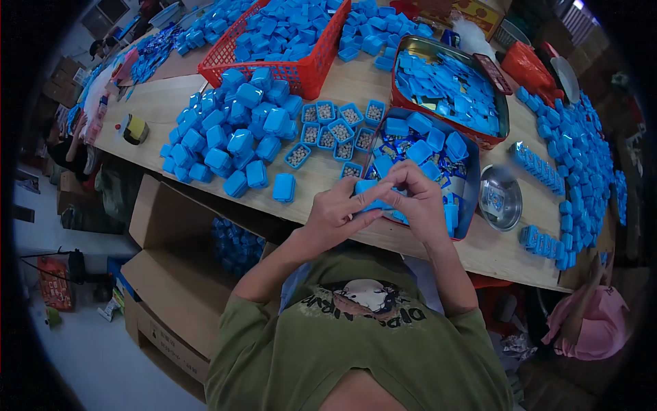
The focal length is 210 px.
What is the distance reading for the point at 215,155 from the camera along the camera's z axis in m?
0.395

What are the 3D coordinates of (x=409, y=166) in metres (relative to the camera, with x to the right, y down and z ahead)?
(0.095, -0.058, 0.258)

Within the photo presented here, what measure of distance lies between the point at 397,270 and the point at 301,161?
0.339m

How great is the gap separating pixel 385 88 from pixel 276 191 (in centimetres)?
38.9

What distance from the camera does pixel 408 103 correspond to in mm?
416

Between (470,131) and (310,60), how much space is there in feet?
1.340

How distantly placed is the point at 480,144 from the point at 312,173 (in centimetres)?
45.2

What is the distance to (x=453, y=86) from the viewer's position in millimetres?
458

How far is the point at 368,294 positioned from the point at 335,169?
0.283 metres

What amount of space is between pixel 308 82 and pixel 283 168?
22.2 centimetres

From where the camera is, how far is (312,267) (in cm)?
46.0

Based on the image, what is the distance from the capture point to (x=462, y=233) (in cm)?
40.1

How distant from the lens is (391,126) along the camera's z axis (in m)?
0.456

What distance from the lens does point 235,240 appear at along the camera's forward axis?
1082mm

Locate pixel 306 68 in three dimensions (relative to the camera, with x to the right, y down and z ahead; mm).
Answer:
(-66, -320, 390)

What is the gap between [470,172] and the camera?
0.438m

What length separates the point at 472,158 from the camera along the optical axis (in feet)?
1.406

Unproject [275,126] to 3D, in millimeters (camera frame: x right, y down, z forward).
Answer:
(-128, -179, 404)
